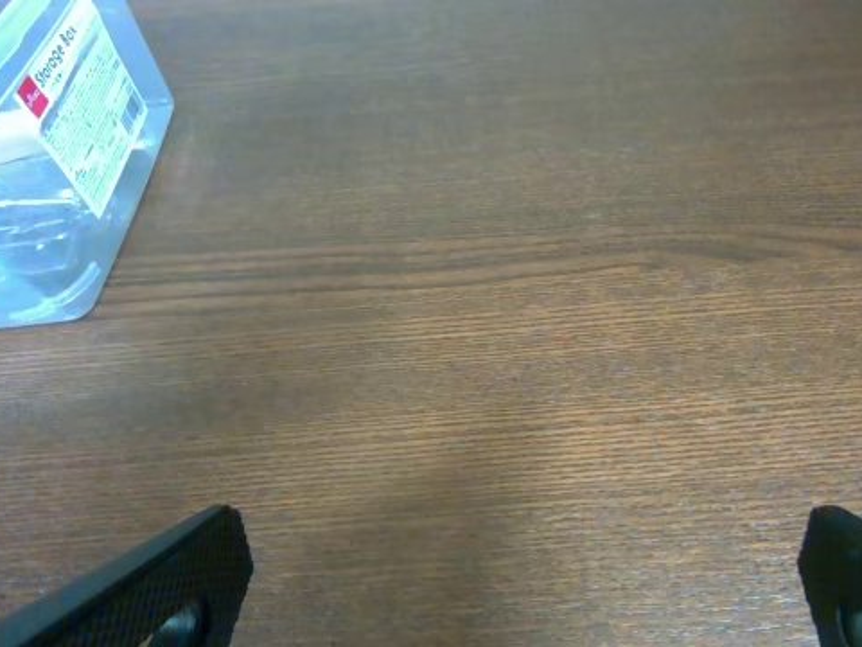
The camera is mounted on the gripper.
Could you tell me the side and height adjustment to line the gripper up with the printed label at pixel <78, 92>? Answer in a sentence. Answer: Move 18.4 cm to the left and 5.8 cm up.
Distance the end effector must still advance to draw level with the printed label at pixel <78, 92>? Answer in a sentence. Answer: It's 18.4 cm.
